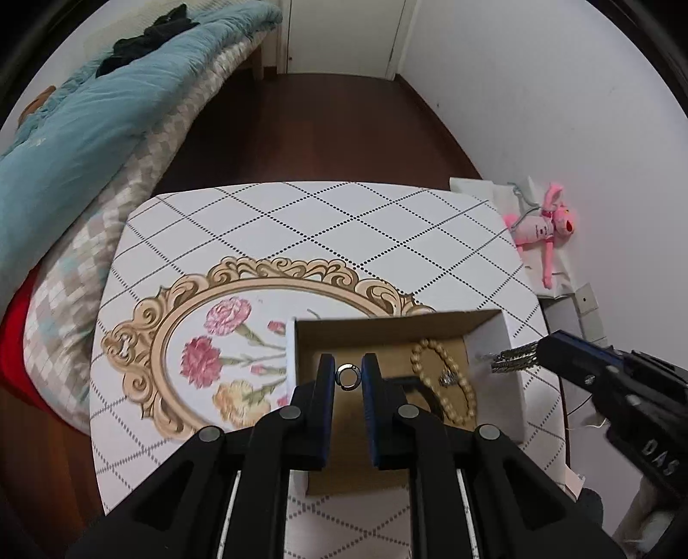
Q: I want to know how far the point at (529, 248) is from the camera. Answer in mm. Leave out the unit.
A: 684
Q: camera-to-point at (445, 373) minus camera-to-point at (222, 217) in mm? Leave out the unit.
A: -48
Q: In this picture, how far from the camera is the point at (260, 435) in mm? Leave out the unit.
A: 67
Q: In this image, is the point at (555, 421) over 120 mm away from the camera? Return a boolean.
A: true
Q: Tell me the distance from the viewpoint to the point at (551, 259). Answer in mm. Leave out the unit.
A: 625
